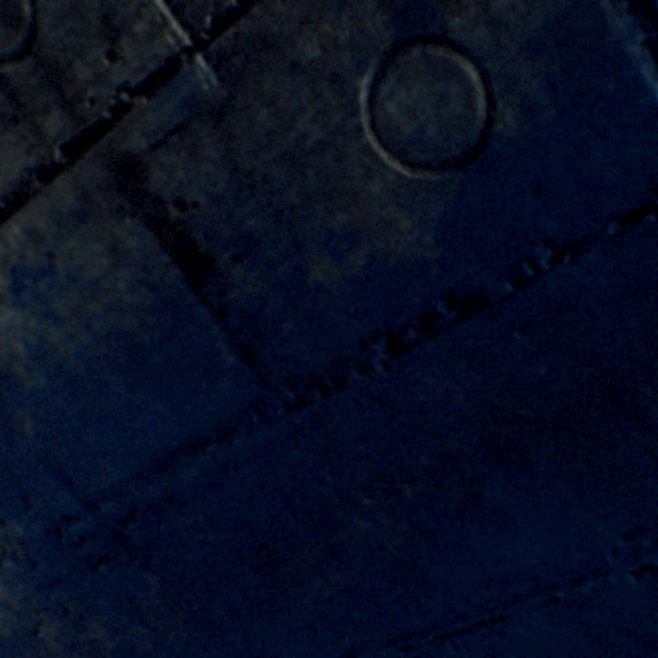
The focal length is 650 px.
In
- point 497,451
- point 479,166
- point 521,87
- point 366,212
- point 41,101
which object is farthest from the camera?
point 41,101

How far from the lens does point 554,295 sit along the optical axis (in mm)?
570

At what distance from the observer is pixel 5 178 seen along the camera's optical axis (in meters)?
0.75

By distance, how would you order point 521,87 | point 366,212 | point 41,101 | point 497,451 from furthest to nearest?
point 41,101 > point 497,451 > point 366,212 > point 521,87

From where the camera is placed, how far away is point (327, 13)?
55 centimetres

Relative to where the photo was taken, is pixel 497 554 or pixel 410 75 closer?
pixel 410 75

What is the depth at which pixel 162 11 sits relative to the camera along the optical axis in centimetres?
61

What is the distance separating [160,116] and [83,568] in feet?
2.04

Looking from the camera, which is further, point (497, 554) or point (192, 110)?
point (497, 554)

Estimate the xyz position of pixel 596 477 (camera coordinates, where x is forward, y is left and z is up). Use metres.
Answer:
(0.62, -0.27, -0.15)

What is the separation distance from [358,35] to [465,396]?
356 millimetres

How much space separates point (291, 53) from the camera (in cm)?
58

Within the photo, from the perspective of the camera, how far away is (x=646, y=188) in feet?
1.66

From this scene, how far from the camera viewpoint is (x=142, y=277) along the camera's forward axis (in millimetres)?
735

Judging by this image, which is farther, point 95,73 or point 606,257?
point 95,73

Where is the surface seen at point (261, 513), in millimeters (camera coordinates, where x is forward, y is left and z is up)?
(802, 72, -214)

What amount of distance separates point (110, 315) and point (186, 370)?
11cm

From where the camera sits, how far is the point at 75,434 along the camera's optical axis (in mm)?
862

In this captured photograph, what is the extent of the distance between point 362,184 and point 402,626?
1.73 ft

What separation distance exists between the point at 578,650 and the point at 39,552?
0.71m

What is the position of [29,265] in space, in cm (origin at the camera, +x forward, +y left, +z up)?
(79, 33, 8)

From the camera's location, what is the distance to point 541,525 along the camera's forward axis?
2.19 feet

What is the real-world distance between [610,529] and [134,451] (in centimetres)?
56
